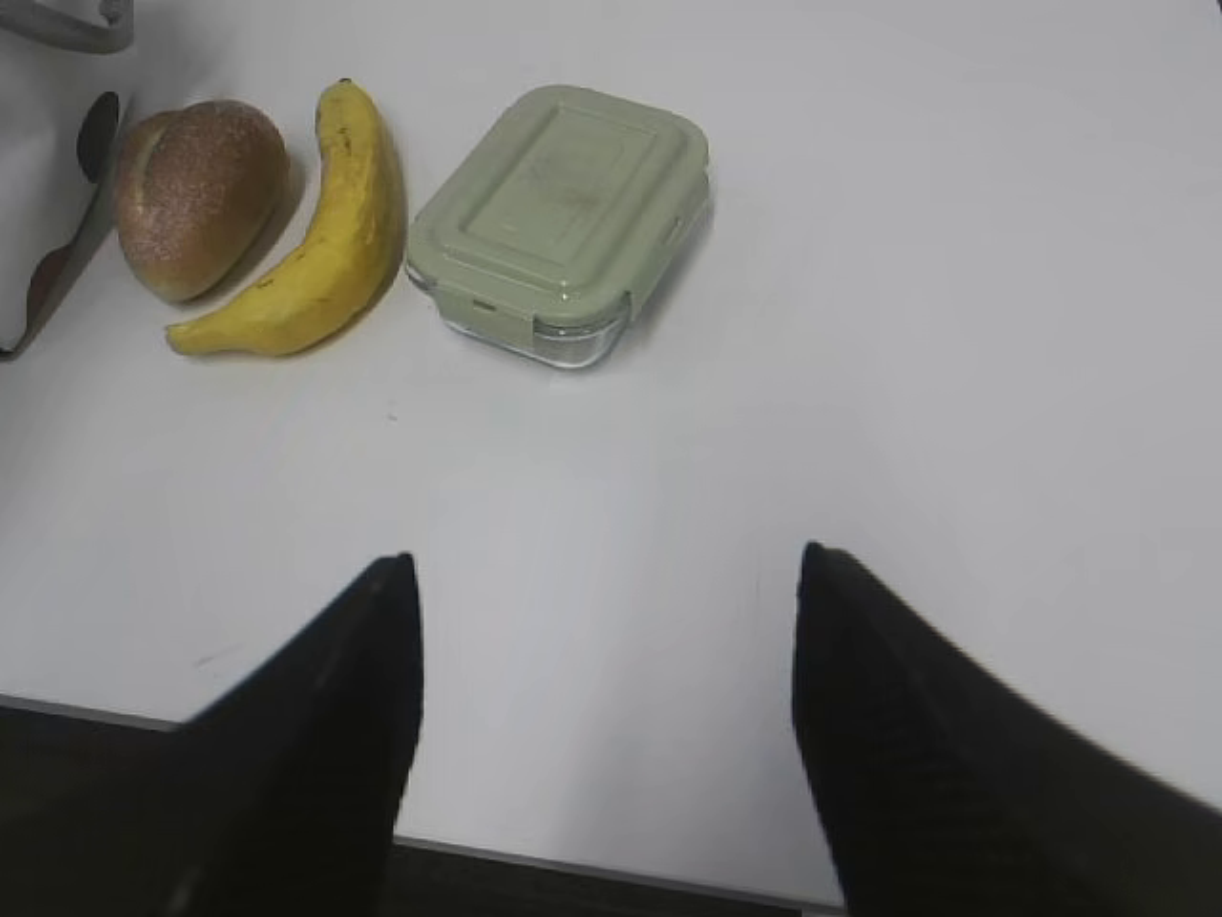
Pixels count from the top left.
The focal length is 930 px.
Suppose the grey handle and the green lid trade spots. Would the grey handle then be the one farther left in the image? No.
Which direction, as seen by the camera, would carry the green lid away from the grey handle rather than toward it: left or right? Right.
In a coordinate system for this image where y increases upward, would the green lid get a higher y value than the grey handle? No.
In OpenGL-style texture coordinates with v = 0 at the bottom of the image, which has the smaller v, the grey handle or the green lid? The green lid.
